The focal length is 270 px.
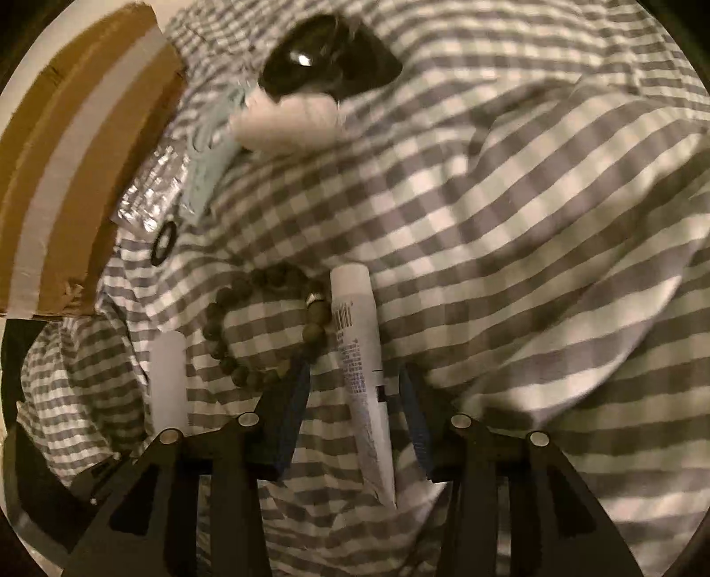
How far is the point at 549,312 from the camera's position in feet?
0.271

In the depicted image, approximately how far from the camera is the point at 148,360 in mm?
178

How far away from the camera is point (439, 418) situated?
77 mm

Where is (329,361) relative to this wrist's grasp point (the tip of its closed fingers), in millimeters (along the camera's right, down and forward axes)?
(-14, -3, 10)

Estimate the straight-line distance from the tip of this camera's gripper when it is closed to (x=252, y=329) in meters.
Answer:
0.064

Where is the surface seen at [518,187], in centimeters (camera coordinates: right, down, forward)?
(6.4, -4.3, 8.6)

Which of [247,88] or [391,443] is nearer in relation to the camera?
[391,443]

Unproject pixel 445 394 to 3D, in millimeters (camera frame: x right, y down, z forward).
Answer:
(39, 41, 106)

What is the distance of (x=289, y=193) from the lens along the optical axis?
13.8 cm

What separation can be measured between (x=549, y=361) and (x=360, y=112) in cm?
15.3

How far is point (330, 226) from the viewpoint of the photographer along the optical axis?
131 millimetres

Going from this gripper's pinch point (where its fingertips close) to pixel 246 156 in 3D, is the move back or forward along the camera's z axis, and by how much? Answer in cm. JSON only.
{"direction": "forward", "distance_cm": 3.6}

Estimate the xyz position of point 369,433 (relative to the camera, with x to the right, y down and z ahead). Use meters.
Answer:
(0.007, 0.059, 0.109)

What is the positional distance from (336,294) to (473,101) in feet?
0.394

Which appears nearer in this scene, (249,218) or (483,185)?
(483,185)

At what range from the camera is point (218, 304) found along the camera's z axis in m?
0.154

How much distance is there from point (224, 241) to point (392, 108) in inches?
5.20

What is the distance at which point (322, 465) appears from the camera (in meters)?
0.132

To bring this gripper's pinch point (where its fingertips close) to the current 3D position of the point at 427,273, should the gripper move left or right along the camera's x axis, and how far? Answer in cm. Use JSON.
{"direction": "right", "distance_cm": 3.4}

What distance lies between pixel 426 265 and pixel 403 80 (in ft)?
0.338

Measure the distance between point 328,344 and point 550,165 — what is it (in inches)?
5.25

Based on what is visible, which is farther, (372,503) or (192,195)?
(192,195)

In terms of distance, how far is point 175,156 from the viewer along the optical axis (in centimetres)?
18.0

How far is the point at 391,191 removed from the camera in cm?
11.6

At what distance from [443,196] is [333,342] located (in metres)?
0.089
